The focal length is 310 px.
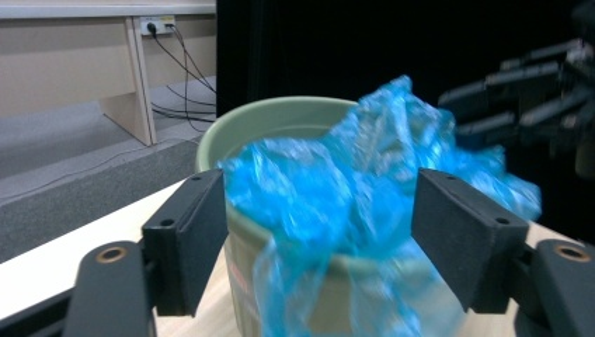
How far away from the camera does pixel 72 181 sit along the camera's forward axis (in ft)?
4.496

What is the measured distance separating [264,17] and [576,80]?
134.9cm

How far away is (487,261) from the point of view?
0.069 meters

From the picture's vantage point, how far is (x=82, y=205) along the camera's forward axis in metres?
1.264

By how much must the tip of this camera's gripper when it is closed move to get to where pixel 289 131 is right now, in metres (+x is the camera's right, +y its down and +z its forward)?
(-0.018, -0.046, 0.204)

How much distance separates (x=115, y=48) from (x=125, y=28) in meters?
0.097

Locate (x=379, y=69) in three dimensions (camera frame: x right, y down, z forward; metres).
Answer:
(0.313, -0.379, 1.161)

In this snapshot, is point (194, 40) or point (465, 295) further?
point (194, 40)

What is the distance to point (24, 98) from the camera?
1.182 meters

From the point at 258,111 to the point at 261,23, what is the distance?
4.139 feet

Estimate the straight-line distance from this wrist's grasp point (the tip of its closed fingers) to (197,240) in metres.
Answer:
0.052

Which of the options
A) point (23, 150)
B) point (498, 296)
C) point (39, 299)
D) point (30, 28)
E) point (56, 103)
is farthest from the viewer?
point (23, 150)

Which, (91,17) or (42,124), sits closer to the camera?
(91,17)

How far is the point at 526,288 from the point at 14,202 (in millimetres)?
1669

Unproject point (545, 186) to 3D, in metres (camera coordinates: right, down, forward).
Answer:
(0.704, 0.049, 0.858)

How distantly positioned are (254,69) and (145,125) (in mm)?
666

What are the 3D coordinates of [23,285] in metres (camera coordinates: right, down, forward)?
(-0.288, 0.123, 0.318)

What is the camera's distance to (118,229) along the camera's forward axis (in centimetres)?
39.5

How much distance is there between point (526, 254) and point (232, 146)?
228 millimetres

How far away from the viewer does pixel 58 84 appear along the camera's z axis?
1.244 meters

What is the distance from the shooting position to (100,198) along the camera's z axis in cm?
130.8

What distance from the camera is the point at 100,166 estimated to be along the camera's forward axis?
1.493 m

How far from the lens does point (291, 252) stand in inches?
6.15

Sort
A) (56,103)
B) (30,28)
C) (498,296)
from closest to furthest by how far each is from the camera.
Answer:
1. (498,296)
2. (30,28)
3. (56,103)

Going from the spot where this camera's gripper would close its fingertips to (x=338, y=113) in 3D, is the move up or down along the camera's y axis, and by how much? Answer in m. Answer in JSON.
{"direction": "up", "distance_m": 0.066}

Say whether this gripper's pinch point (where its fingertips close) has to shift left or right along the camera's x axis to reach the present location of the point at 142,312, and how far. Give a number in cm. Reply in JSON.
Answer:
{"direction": "left", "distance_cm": 3.5}
